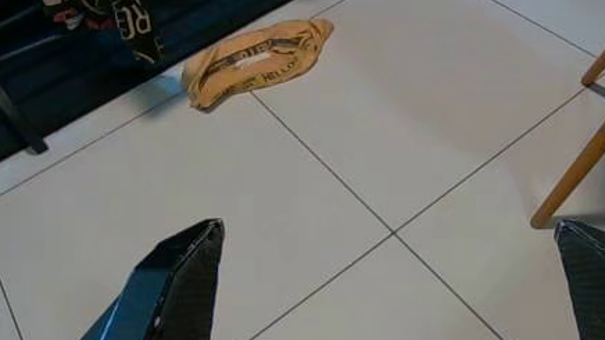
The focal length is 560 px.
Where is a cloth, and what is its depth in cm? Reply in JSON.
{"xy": [274, 54], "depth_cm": 123.6}
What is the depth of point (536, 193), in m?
0.972
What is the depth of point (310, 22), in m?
1.274
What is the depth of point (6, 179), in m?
1.094
